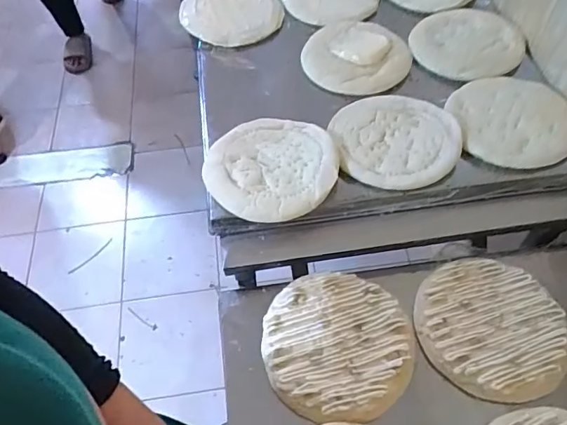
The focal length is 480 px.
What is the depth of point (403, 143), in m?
0.754
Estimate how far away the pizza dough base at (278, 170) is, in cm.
72.7
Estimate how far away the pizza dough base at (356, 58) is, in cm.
91.4
